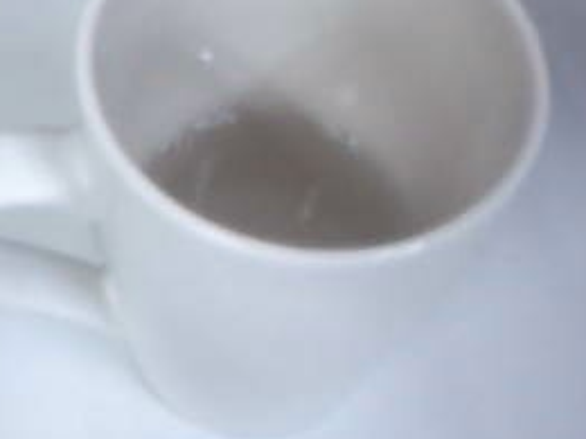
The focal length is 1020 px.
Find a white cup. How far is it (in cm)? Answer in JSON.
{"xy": [305, 59], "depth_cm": 23.8}
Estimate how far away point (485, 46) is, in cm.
19.8
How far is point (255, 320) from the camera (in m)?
0.190
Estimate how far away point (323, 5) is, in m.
0.223
